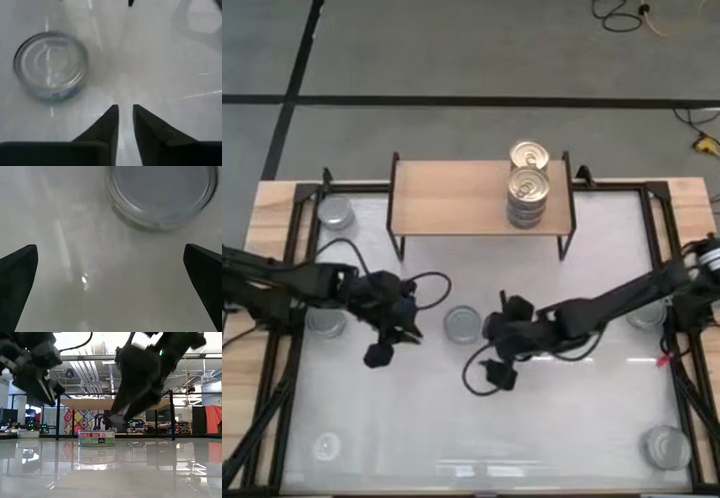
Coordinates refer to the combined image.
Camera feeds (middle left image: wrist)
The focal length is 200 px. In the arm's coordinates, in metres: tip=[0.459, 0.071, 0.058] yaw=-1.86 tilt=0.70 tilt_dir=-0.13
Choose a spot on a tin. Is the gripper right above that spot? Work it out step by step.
Tin: pixel (162, 176)
Where the gripper would land: (119, 267)
Offset right in the picture ≈ 0.037 m
Offset up in the picture ≈ 0.067 m
Picture right, in the arm's axes = (cos(yaw), sin(yaw)) = (cos(-1.86), sin(-1.86)) = (-0.285, -0.958)
Picture up, in the arm's axes = (-sin(yaw), cos(yaw)) = (0.958, -0.285)
Move = offset right * picture right + offset up * picture up = 0.037 * (-0.285, -0.958) + 0.067 * (0.958, -0.285) = (0.054, -0.055) m
Goal = tip + move = (0.459, 0.071) + (0.054, -0.055) = (0.513, 0.016) m
Length of the move = sqrt(0.054^2 + (-0.055)^2) = 0.077 m
Lined up (within 0.02 m)? 0.077 >= 0.02, so no
